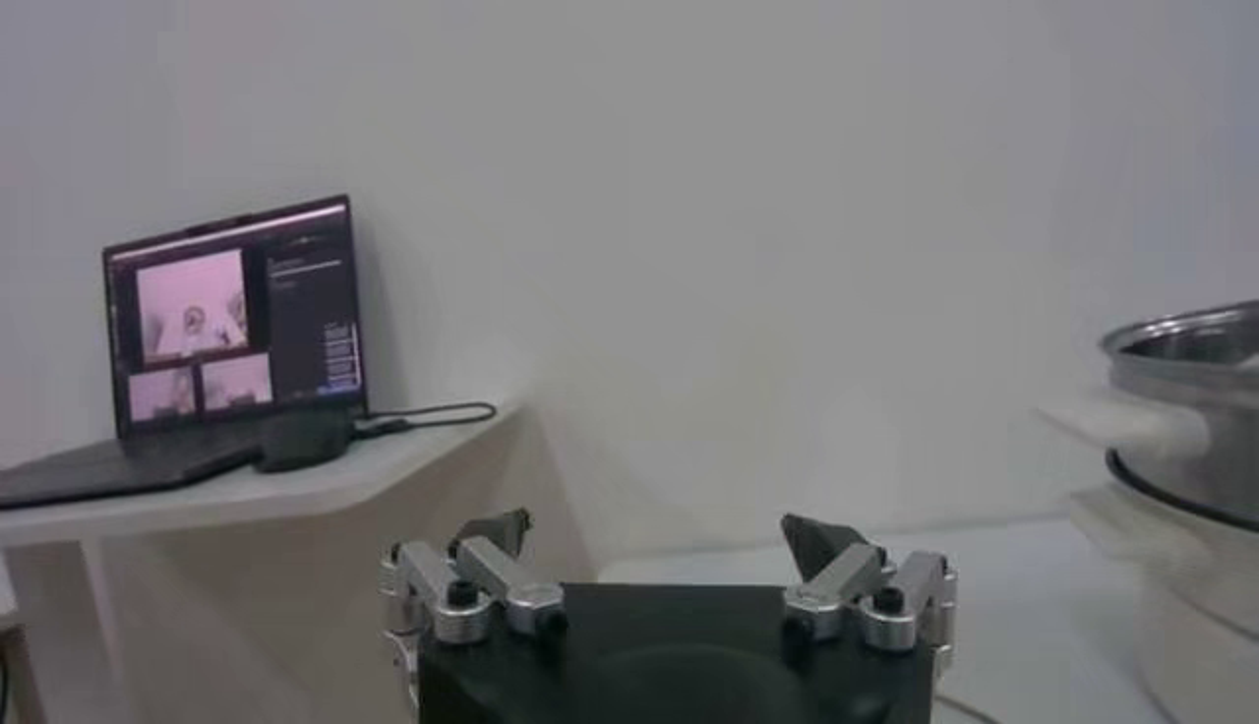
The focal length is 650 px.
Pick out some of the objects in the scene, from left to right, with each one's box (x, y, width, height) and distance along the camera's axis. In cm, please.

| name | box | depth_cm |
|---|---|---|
| black laptop | [0, 197, 366, 311] | 78.5 |
| black computer mouse | [254, 409, 100, 63] | 51.7 |
| black cable | [354, 401, 144, 38] | 63.3 |
| stacked steamer pot | [1041, 301, 218, 423] | 30.7 |
| black cable | [1106, 449, 153, 84] | 38.7 |

